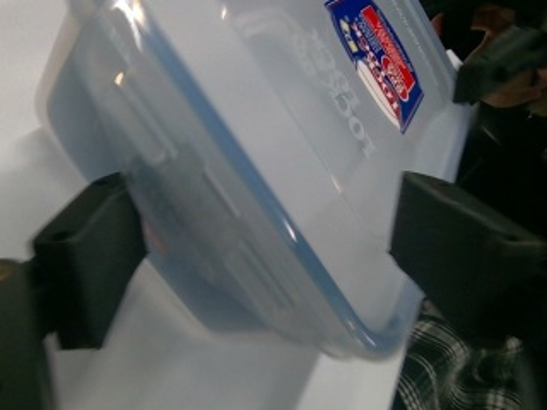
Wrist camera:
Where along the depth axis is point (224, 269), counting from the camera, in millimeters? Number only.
106
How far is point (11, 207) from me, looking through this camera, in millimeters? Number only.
111
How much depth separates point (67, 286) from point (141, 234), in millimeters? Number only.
30
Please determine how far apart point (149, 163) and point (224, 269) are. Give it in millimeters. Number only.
38
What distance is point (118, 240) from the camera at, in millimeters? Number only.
83
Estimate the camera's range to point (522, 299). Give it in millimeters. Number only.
77
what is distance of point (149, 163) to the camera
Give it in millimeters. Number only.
84
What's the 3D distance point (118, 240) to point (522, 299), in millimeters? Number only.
86
